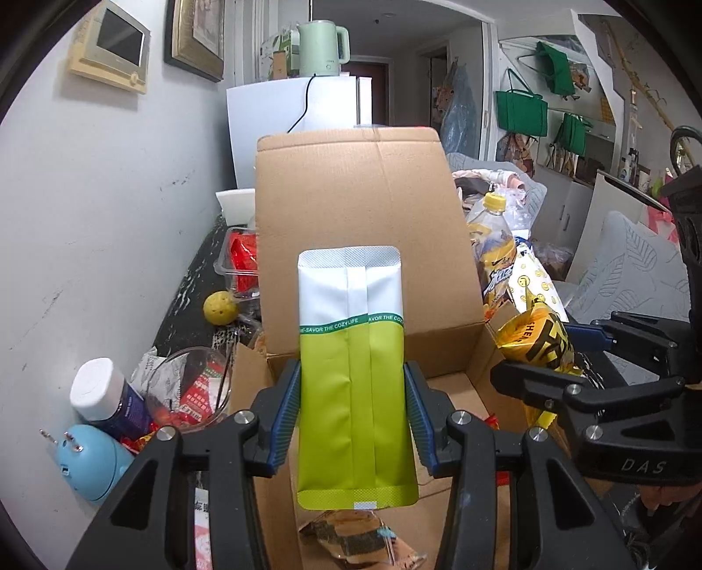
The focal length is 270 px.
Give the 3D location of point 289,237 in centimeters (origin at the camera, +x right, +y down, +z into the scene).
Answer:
(-5.8, -5.7, 25.4)

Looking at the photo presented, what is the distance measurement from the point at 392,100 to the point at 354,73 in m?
0.650

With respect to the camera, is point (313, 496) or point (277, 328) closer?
point (313, 496)

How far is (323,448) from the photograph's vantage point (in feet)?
0.326

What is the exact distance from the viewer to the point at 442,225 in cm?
27.4

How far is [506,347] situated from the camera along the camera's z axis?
11.0cm

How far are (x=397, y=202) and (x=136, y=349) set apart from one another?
0.435m

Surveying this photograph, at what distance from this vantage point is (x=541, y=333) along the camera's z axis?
0.108 metres

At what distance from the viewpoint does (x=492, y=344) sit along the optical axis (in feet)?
0.851

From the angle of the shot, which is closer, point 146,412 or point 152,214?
point 146,412

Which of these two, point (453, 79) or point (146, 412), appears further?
point (453, 79)

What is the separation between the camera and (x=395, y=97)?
2823 millimetres

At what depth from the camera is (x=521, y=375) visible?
0.343ft

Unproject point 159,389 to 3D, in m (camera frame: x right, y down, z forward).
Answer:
(-0.237, 0.115, 0.260)

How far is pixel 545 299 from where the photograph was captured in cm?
37.5

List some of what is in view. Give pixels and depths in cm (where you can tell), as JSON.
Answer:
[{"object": "open cardboard box", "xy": [351, 197], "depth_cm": 26.7}, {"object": "brown snack packet", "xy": [356, 537]}, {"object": "yellow ball", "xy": [220, 307], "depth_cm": 37.2}, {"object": "white-capped bottle", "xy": [105, 395]}]

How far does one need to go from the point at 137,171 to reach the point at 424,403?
55.4 cm

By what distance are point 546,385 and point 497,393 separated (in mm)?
190
